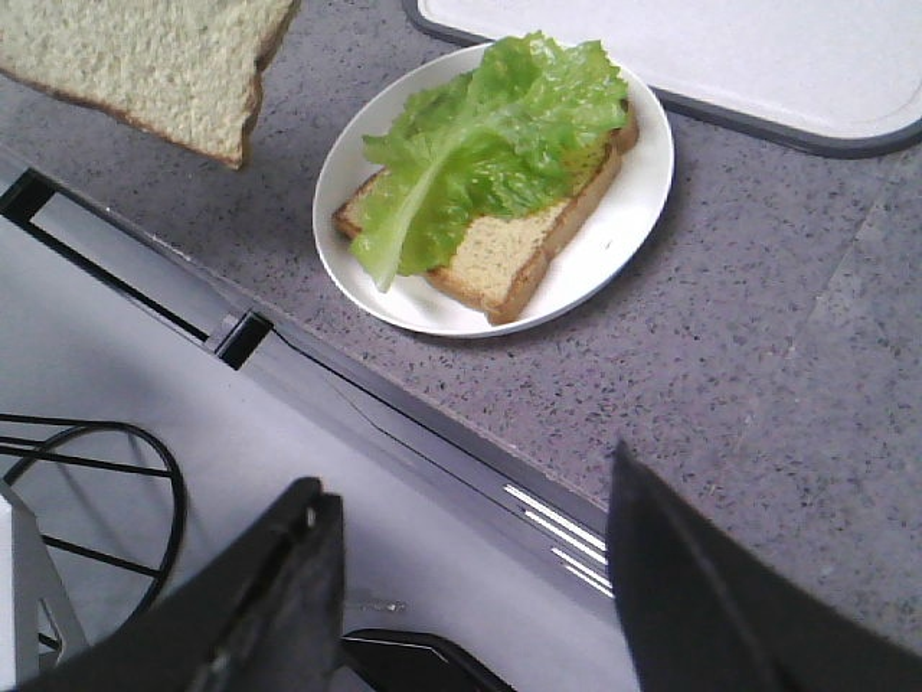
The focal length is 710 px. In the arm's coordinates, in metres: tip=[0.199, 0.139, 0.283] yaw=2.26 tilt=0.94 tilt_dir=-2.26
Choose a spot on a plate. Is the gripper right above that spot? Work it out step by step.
Plate: pixel (620, 227)
Going straight down, the gripper lands at: (599, 660)
Error right in the image ~ 0.034 m
Error up in the image ~ 0.183 m
Image right, in the arm's axes = (cos(yaw), sin(yaw)) = (cos(2.26), sin(2.26)) = (-0.636, 0.772)
Image up, in the arm's axes = (-sin(yaw), cos(yaw)) = (-0.772, -0.636)
Move = error right * image right + error up * image up = 0.034 * (-0.636, 0.772) + 0.183 * (-0.772, -0.636) = (-0.163, -0.090) m
Target = tip + move = (0.199, 0.139) + (-0.163, -0.090) = (0.036, 0.049) m
Length of the move = sqrt((-0.163)**2 + (-0.090)**2) = 0.186 m
Lined up (within 0.02 m)? 0.186 >= 0.02, so no
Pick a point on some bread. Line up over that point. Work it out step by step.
Bread: pixel (167, 65)
Going straight down, the gripper lands at: (599, 660)
Error right in the image ~ -0.124 m
Error up in the image ~ 0.198 m
Image right, in the arm's axes = (cos(yaw), sin(yaw)) = (cos(2.26), sin(2.26)) = (-0.636, 0.772)
Image up, in the arm's axes = (-sin(yaw), cos(yaw)) = (-0.772, -0.636)
Move = error right * image right + error up * image up = -0.124 * (-0.636, 0.772) + 0.198 * (-0.772, -0.636) = (-0.074, -0.222) m
Target = tip + move = (0.199, 0.139) + (-0.074, -0.222) = (0.125, -0.083) m
Length of the move = sqrt((-0.074)**2 + (-0.222)**2) = 0.234 m
Lined up before moving (within 0.02 m)? 0.234 >= 0.02, so no
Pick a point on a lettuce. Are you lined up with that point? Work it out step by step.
Lettuce: pixel (487, 143)
Going straight down, the gripper lands at: (599, 660)
Error right in the image ~ -0.019 m
Error up in the image ~ 0.216 m
Image right, in the arm's axes = (cos(yaw), sin(yaw)) = (cos(2.26), sin(2.26)) = (-0.636, 0.772)
Image up, in the arm's axes = (-sin(yaw), cos(yaw)) = (-0.772, -0.636)
Move = error right * image right + error up * image up = -0.019 * (-0.636, 0.772) + 0.216 * (-0.772, -0.636) = (-0.155, -0.152) m
Target = tip + move = (0.199, 0.139) + (-0.155, -0.152) = (0.044, -0.013) m
Length of the move = sqrt((-0.155)**2 + (-0.152)**2) = 0.217 m
Lined up (within 0.02 m)? 0.217 >= 0.02, so no
